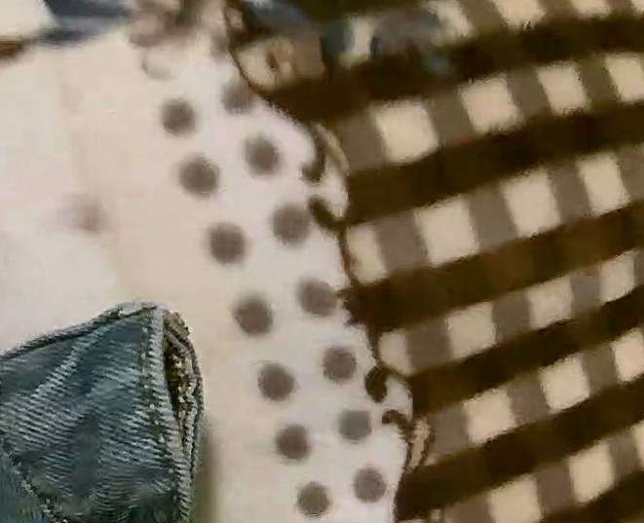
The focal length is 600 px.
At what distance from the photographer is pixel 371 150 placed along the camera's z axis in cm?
17.4

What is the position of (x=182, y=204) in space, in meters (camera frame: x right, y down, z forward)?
(-0.040, -0.017, 0.170)

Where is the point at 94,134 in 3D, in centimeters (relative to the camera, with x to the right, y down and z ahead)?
(-6.8, -4.2, 17.5)

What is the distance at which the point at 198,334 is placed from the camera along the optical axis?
16.2 cm

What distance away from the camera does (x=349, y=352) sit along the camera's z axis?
6.41 inches

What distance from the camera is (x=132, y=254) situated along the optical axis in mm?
166

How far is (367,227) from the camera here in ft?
0.557

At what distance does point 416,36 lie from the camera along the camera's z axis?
7.23 inches

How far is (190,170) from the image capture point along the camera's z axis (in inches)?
6.78

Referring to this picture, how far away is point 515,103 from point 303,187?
0.075 meters

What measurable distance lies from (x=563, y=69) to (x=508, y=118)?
1.26 inches

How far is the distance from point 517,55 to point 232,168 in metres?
0.102

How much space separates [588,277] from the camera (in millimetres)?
169

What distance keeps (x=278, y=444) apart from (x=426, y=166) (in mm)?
91

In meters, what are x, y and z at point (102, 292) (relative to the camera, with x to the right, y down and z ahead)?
(-0.063, 0.008, 0.163)

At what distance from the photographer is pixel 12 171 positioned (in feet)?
0.564

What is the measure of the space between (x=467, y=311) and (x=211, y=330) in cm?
7.2

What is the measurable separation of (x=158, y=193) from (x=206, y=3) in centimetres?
7.1
